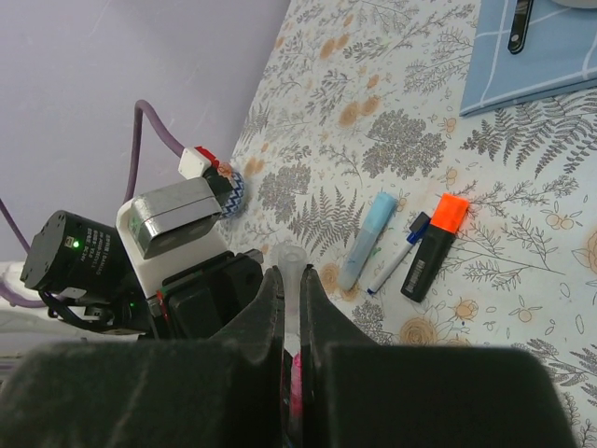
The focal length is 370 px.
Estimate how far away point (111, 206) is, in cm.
77.5
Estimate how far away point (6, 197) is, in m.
0.679
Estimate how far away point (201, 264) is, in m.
0.230
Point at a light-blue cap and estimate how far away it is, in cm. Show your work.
Location: (384, 204)
Opposite edges: (370, 232), (389, 194)
Apparent span = √((389 − 370)² + (232 − 194)²) = 42 px
Real span ≈ 4.6 cm
Depth = focal length × real span / apparent span = 370 × 4.6 / 42 = 40.5 cm
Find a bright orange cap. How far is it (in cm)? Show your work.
Location: (451, 212)
Opposite edges: (443, 229), (456, 197)
Apparent span = √((456 − 443)² + (229 − 197)²) = 35 px
Real span ≈ 3.2 cm
Depth = focal length × real span / apparent span = 370 × 3.2 / 35 = 33.8 cm
